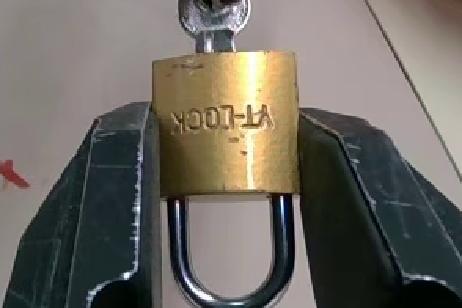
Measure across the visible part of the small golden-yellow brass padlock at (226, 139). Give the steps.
Actual span ≈ 2.4 cm
Opposite edges: (223, 52), (228, 192)
Apparent span = √((228 - 223)² + (192 - 52)²) = 140 px
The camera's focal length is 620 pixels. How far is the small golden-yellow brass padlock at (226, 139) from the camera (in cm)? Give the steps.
Depth = focal length · actual span / apparent span = 620 · 2.4 / 140 = 10.6 cm
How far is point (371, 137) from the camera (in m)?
0.088
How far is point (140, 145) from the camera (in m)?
0.088
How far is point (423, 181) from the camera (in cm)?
7.7
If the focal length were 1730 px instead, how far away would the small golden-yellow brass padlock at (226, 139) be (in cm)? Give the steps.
Depth = focal length · actual span / apparent span = 1730 · 2.4 / 140 = 29.7 cm
